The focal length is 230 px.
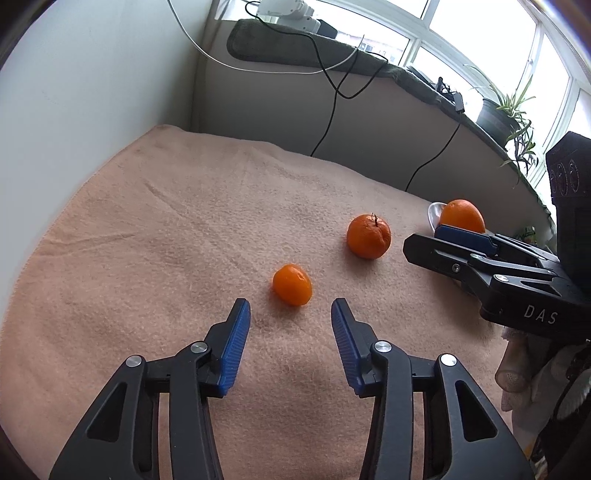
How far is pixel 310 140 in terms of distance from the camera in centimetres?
41.1

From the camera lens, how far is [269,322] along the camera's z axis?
0.452 ft

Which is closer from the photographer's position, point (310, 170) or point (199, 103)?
point (310, 170)

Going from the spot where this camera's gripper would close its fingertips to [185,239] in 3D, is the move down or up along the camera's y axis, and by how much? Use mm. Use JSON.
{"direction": "up", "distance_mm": 40}

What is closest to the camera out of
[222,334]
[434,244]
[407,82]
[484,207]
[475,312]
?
[222,334]

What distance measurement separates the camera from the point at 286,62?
0.995ft

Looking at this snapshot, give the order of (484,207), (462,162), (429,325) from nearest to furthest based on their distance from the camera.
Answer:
(429,325)
(462,162)
(484,207)

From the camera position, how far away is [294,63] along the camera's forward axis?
0.305 m

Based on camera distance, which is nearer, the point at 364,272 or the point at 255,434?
the point at 255,434

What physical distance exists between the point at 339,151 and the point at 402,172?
0.155m

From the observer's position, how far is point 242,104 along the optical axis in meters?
0.363

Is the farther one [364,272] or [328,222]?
[328,222]

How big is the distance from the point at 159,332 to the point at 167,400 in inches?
1.58

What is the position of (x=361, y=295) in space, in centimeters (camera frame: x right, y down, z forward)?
(5.5, 4.0, 17.2)

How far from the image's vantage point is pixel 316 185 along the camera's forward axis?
256mm

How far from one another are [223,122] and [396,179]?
39.2 centimetres

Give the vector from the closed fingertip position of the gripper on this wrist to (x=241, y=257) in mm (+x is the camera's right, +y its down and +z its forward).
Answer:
(-36, -27, 33)

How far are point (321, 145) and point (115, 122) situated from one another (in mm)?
363

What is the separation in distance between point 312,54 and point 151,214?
365 mm

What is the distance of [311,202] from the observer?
0.758ft

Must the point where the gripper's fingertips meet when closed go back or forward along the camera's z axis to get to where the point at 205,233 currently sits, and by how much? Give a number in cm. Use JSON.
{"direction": "forward", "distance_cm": 3.8}

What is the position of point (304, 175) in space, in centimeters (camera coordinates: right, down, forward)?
(1.5, -8.3, 26.1)

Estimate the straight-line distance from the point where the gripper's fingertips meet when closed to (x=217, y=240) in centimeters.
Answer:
7.8

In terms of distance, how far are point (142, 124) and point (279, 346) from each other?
1.016ft

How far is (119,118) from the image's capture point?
0.169 m

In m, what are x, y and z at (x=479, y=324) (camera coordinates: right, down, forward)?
(0.218, 0.091, 0.185)

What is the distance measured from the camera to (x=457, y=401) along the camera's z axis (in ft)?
0.139
